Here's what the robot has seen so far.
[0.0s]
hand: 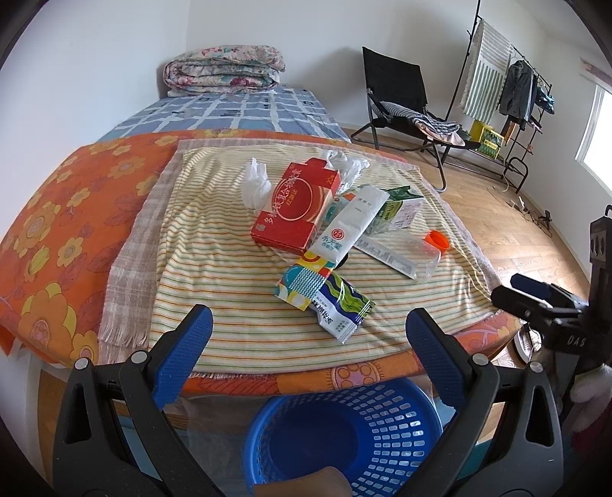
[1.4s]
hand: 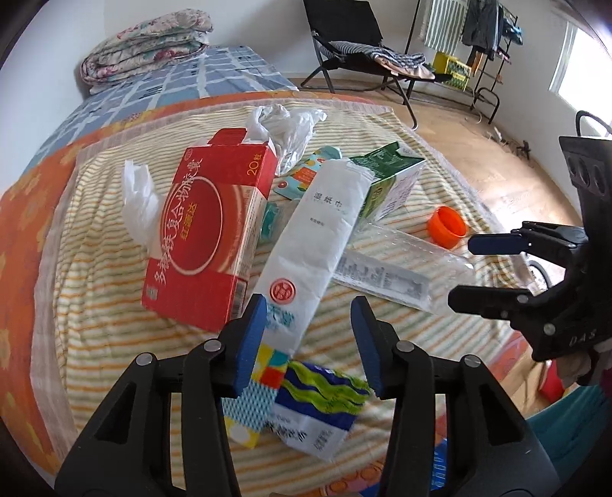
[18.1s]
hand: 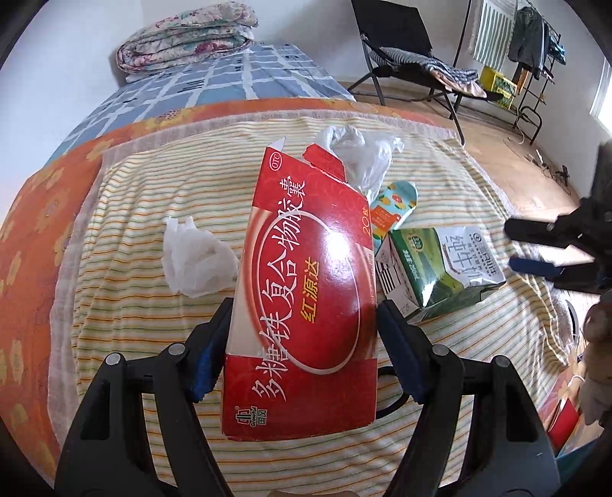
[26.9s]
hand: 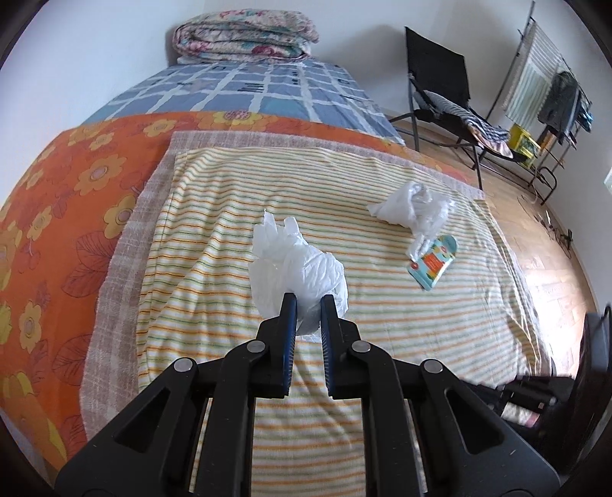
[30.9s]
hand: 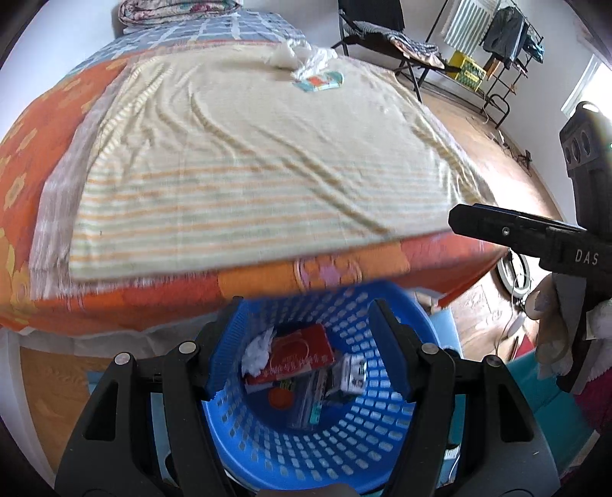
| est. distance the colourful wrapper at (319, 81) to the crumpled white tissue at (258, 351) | 0.439 metres |
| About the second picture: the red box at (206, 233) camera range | 0.145 metres |
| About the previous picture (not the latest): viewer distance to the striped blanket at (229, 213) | 0.241 metres |
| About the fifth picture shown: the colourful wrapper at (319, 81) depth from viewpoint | 0.312 metres |
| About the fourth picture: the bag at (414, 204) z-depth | 0.262 metres |
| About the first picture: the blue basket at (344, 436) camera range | 0.361 metres |
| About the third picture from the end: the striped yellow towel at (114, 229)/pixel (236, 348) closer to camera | pixel (236, 348) |
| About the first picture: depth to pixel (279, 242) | 0.282 metres |
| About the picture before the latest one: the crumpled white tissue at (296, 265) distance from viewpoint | 0.125 metres |
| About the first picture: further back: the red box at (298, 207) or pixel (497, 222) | pixel (497, 222) |
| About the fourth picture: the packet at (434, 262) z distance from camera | 0.260 metres |
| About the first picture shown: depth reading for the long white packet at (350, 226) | 0.285 metres |
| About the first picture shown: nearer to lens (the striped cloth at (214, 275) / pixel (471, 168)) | the striped cloth at (214, 275) |
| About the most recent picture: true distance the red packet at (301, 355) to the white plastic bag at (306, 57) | 0.489 metres |
